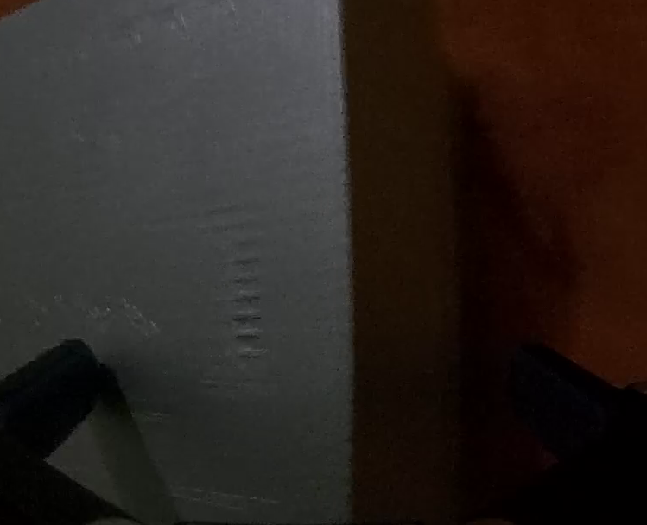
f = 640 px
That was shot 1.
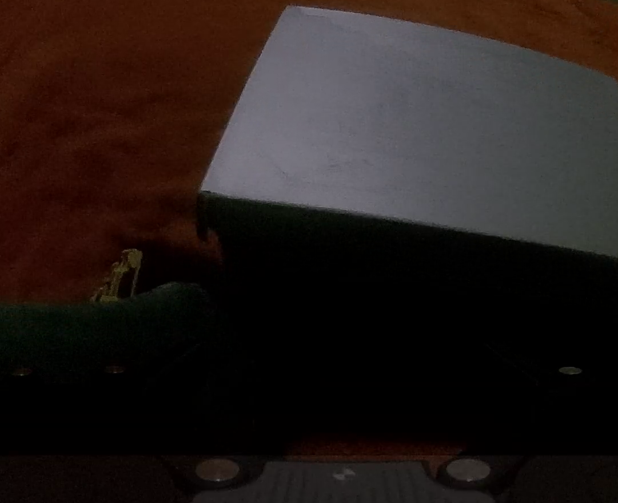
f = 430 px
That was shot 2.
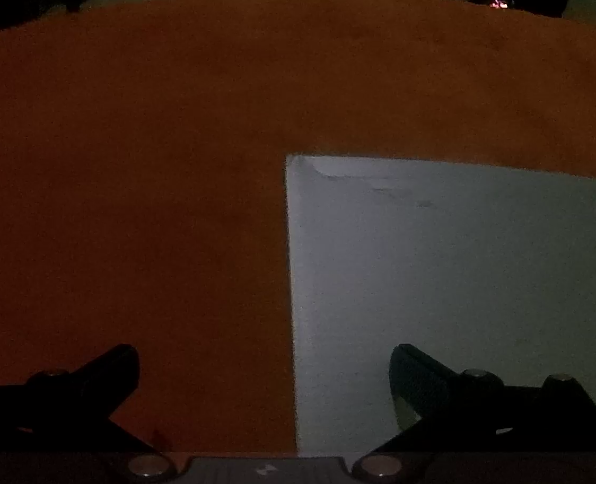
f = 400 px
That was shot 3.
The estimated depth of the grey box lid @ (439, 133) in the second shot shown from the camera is 0.262 m.
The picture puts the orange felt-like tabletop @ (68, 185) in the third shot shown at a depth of 0.250 m.
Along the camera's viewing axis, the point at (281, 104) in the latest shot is 0.307 m out.
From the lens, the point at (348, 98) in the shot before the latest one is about 0.277 m away.
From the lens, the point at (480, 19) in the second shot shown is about 0.646 m away.
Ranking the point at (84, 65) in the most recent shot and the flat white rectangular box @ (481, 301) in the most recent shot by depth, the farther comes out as the point at (84, 65) in the most recent shot.
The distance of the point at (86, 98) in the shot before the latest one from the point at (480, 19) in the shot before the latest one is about 0.666 m.
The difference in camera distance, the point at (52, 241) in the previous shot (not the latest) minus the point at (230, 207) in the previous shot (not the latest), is 0.152 m.
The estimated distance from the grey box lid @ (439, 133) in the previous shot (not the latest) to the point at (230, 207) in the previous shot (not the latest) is 0.142 m.
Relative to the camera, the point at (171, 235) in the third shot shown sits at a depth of 0.230 m.
